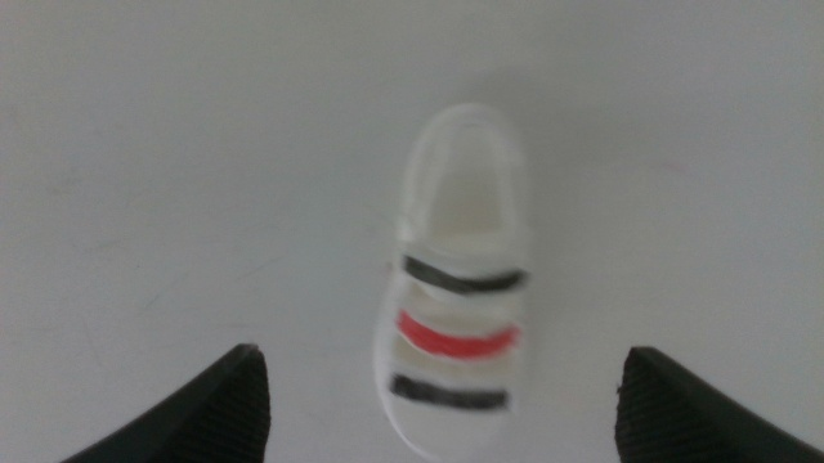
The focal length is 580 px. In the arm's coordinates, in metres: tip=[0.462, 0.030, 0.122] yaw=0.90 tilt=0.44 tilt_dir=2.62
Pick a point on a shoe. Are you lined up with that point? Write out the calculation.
Shoe: pixel (453, 278)
Spot straight below the gripper: (448, 339)
Gap right in the image ≈ 0.001 m
Gap up in the image ≈ 0.021 m
Image right, in the arm's axes = (cos(yaw), sin(yaw)) = (cos(0.90), sin(0.90)) = (0.622, 0.783)
Image up, in the arm's axes = (-sin(yaw), cos(yaw)) = (-0.783, 0.622)
Move = gap right · image right + gap up · image up = 0.001 · (0.622, 0.783) + 0.021 · (-0.783, 0.622) = (-0.016, 0.014) m
Target = tip + move = (0.462, 0.030) + (-0.016, 0.014) = (0.446, 0.044) m
Length of the move = √((-0.016)² + 0.014²) = 0.021 m
Lined up (within 0.02 m)? 0.021 ≥ 0.02, so no
